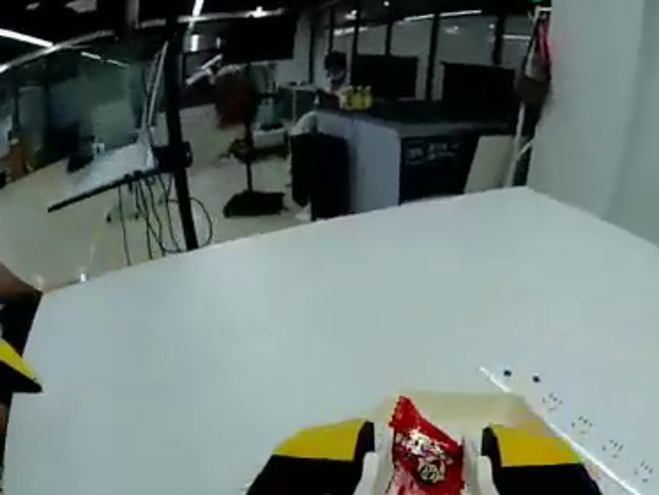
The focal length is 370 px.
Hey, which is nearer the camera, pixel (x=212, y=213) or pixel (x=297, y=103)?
pixel (x=212, y=213)

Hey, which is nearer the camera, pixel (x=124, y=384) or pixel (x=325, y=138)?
pixel (x=124, y=384)

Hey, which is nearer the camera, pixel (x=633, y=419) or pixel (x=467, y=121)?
pixel (x=633, y=419)

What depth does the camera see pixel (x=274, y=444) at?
0.31 m

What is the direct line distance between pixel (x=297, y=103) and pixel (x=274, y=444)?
4.92 m

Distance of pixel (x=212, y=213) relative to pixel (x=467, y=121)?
2.06 m

